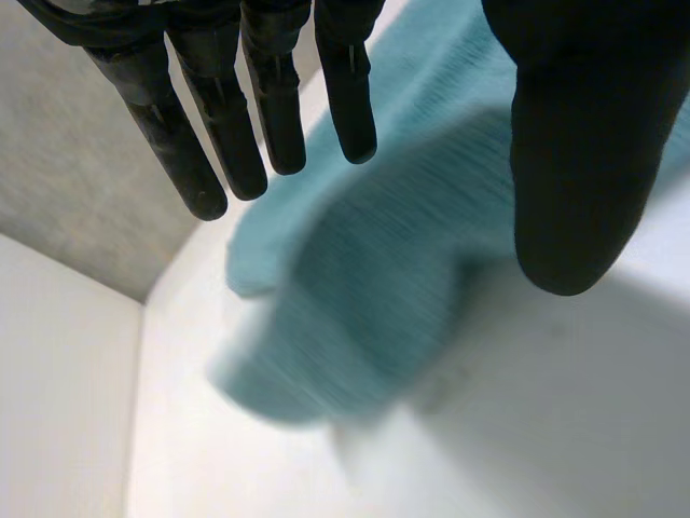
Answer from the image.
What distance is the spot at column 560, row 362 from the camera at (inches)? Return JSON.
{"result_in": 5.6}
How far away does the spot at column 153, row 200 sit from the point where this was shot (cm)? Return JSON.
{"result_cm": 64.1}
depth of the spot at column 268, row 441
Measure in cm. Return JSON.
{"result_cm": 23.6}
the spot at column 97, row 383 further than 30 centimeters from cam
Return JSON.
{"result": true}
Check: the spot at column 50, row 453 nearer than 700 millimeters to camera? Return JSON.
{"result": true}
